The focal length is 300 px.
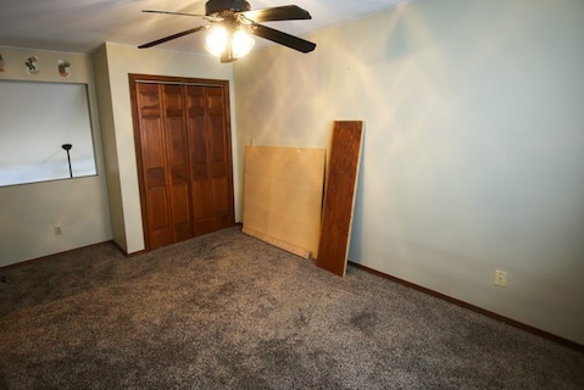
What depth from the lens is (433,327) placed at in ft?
7.66

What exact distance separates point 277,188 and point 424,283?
5.85 feet

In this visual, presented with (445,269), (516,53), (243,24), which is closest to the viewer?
(243,24)

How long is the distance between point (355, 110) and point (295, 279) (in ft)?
5.60

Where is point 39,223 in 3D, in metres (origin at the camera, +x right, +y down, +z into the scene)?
(-2.87, 0.32, 3.15)

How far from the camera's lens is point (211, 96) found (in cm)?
378

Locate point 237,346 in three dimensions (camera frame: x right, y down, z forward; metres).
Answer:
(-0.39, 1.02, 2.09)

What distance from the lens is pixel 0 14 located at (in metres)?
1.91

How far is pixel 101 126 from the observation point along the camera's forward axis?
3350 millimetres

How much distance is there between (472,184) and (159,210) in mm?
3178

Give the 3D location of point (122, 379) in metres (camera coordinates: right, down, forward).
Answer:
(-1.03, 1.10, 1.79)

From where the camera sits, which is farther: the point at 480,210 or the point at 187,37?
the point at 187,37

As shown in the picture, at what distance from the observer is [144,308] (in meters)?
2.44

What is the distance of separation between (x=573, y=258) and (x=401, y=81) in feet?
5.37

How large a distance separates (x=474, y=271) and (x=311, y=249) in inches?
57.7

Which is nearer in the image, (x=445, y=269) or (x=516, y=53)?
(x=516, y=53)

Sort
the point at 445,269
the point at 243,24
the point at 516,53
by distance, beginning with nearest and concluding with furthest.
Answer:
the point at 243,24, the point at 516,53, the point at 445,269

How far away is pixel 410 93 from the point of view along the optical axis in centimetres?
252

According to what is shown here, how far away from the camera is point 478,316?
246 centimetres

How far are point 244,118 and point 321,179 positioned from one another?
148 cm

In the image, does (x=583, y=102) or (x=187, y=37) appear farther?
(x=187, y=37)

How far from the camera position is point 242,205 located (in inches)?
170

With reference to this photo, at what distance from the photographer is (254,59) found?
363 centimetres
